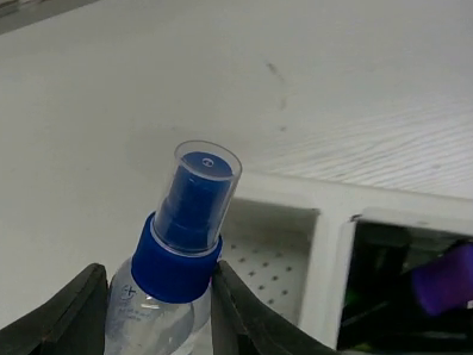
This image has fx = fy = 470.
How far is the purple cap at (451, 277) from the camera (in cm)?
22.2
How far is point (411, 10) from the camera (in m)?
0.368
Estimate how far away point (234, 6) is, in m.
0.408
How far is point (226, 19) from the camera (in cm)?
40.8
